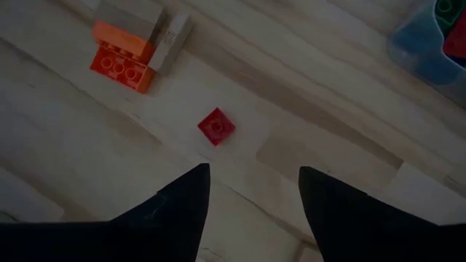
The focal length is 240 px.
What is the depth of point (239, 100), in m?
0.288
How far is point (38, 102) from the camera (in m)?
0.299
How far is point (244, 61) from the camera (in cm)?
28.9
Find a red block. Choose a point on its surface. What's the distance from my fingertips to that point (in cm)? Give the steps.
Where the fingertips would meet: at (258, 172), depth ≈ 10.9 cm
Red block: at (215, 126), depth ≈ 26.9 cm
Forward = object depth - fingertip depth = 26.9 - 10.9 = 16.0 cm
Right of the fingertips ≈ -3.3 cm
Down from the fingertips ≈ -2.5 cm
Distance = √(forward² + right² + down²) = √(16.0² + (-3.3)² + (-2.5)²) = 16.5 cm
